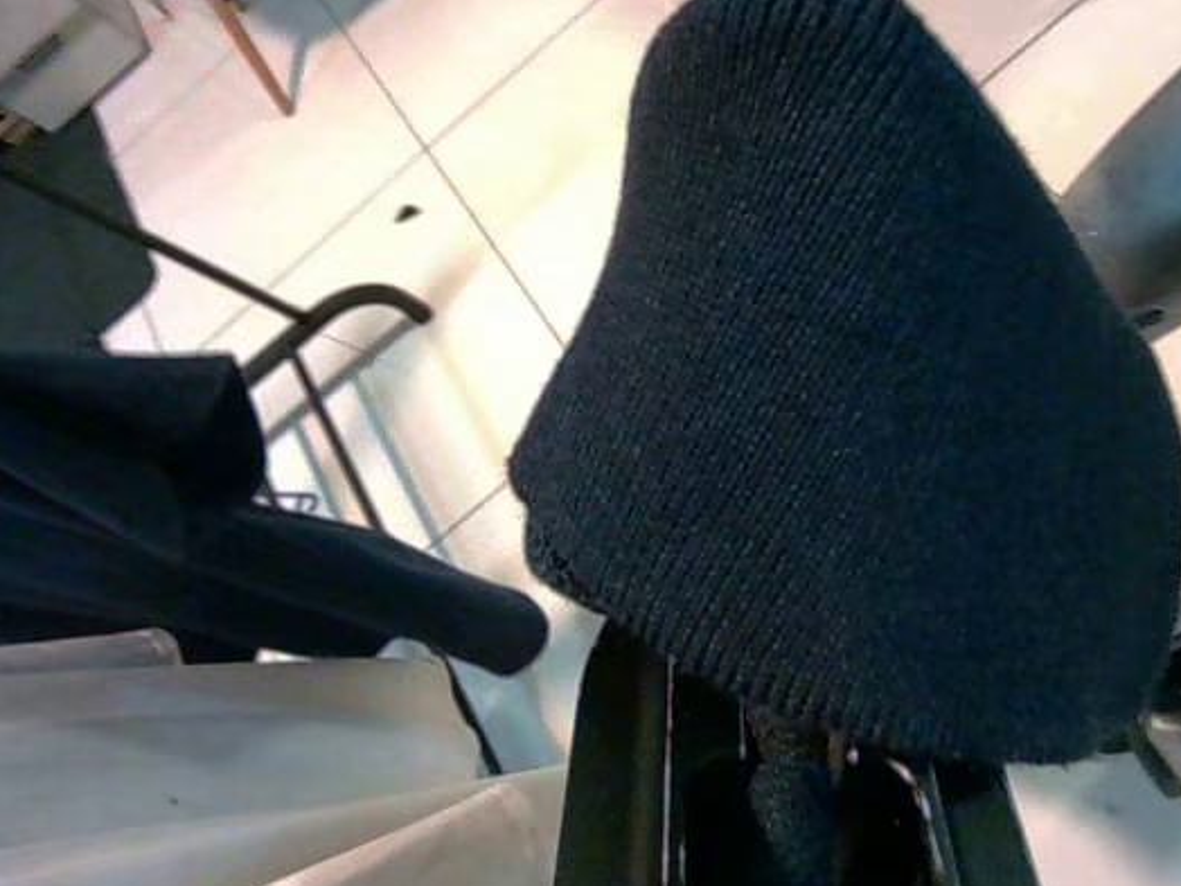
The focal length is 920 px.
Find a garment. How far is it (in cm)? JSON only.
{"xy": [864, 382], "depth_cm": 6.4}
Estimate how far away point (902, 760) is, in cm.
6.7
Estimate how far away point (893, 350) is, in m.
0.06
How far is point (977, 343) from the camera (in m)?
0.07
